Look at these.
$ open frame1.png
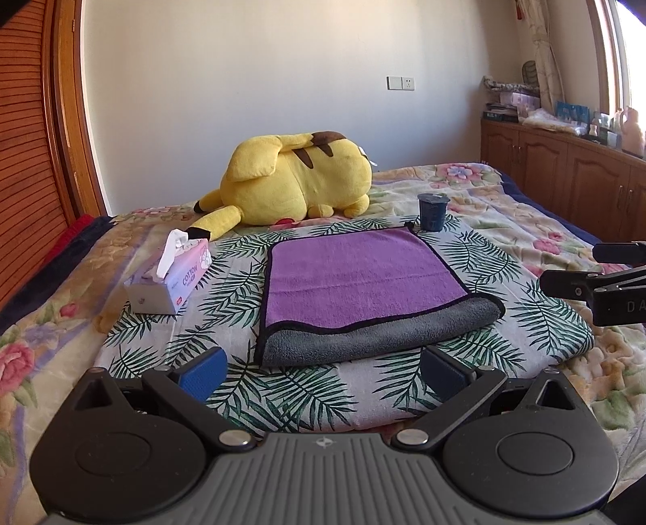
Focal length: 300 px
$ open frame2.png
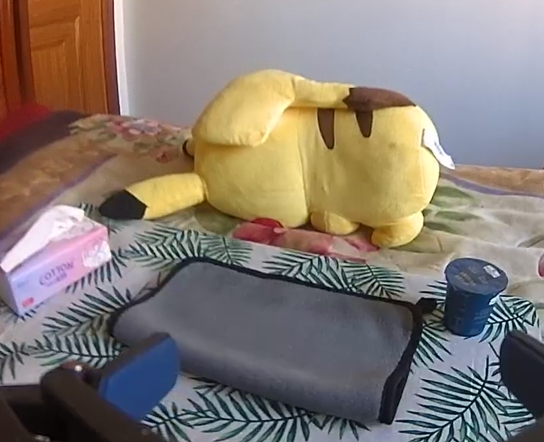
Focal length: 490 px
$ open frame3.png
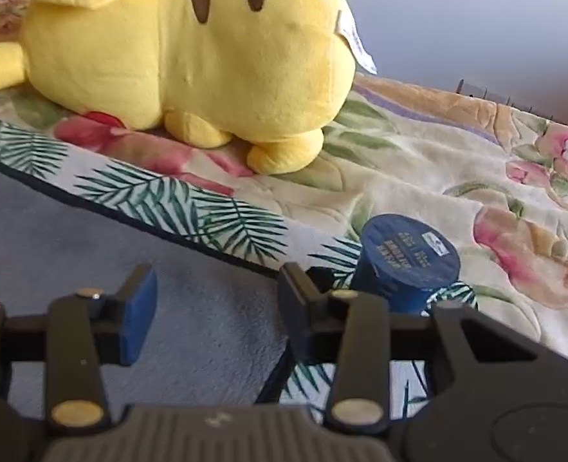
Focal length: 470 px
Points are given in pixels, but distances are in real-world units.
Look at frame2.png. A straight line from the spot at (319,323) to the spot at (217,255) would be 0.190m long.
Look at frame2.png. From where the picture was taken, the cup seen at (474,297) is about 0.453m away.
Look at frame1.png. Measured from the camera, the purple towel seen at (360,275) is 0.442m away.
